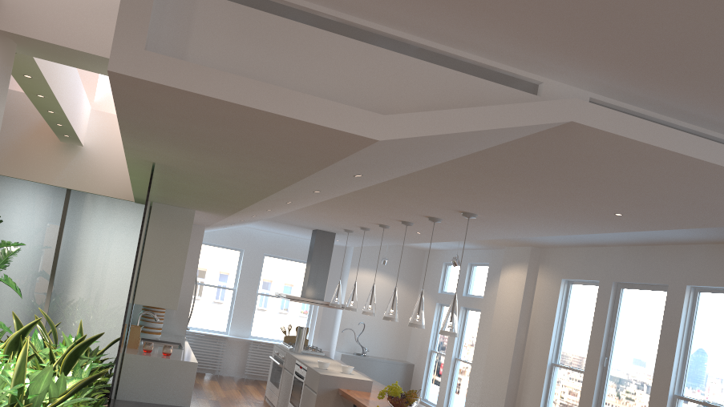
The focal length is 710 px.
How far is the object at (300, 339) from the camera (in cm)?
945.4
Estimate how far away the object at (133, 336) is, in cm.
721.7
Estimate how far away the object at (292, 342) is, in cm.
1034.3
